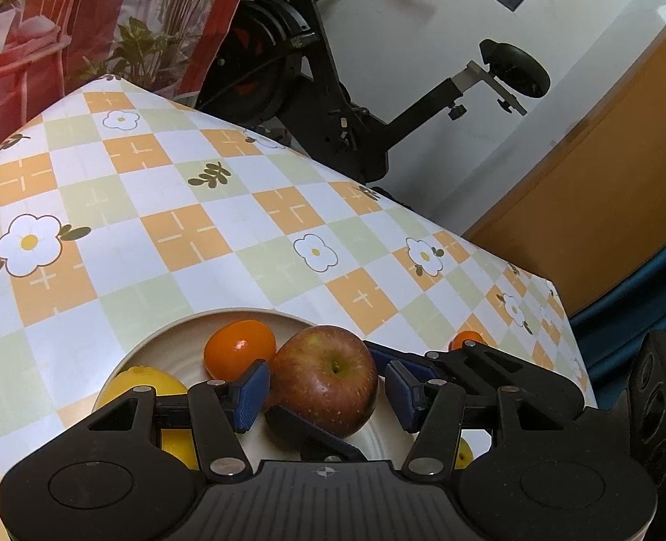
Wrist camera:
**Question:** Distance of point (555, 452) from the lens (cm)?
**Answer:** 5.5

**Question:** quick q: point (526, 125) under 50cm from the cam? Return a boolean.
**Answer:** false

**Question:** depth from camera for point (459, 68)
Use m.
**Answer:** 0.927

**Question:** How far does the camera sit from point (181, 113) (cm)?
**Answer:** 32.2

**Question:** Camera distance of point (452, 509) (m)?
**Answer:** 0.046

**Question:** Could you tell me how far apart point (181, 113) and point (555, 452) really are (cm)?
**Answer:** 40.8

